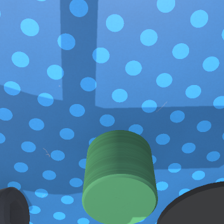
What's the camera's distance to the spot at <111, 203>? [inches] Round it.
It's about 6 in away.
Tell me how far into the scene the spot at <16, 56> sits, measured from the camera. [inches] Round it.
5 in, roughly.
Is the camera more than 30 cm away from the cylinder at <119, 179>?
Nope.
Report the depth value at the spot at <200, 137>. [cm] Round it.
16 cm.
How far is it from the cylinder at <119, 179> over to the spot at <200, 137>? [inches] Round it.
Best guess: 2 in.
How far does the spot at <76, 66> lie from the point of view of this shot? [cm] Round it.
14 cm.
